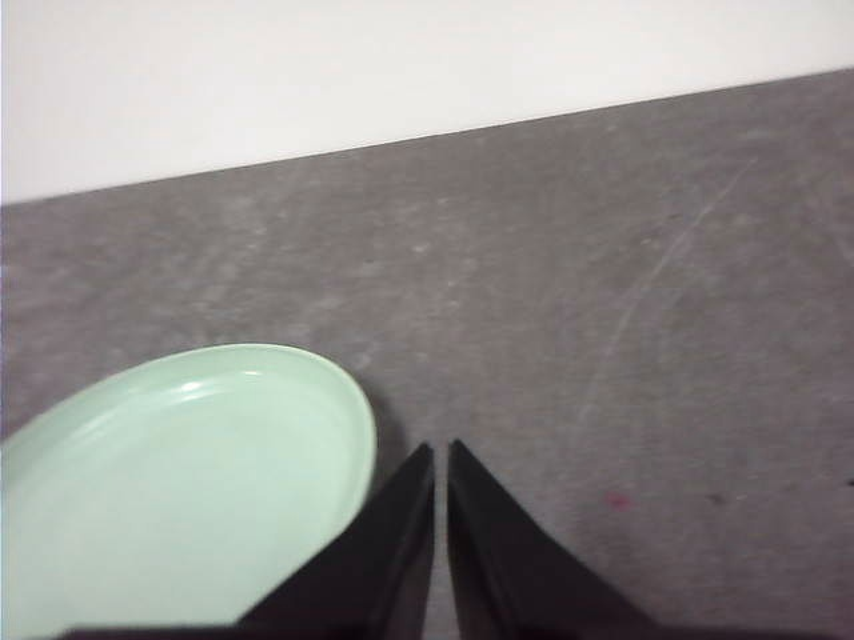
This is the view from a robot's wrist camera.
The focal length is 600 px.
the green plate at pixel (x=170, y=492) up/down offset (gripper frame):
Down 11 cm
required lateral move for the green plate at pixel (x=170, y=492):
Left
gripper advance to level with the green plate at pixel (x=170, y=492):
13 cm
